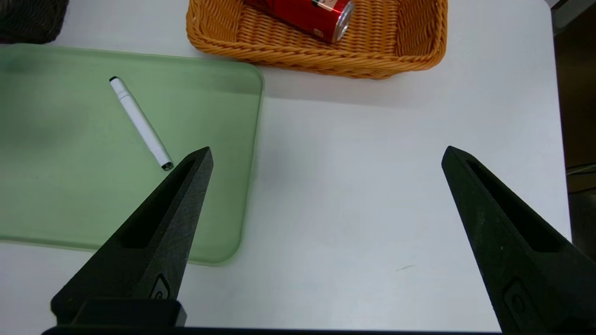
In this photo, of the can near 307,13 and the orange basket near 325,58, the one closer to the camera is the orange basket.
The straight-line distance between point 321,155 and the can near 307,13 is 18.3 cm.
Judging by eye, point 232,186 is 38.5 cm from the camera.
Between point 195,117 and the orange basket near 325,58, the distance is 19.3 cm.
Along the camera's viewing axis, point 393,237 is 37.0 cm out.
The camera is separated from point 195,117 by 40.7 cm.
Judging by eye, point 420,200 is 38.1 cm from the camera.
From the viewpoint of this photo, point 321,155 is 39.5 cm away.
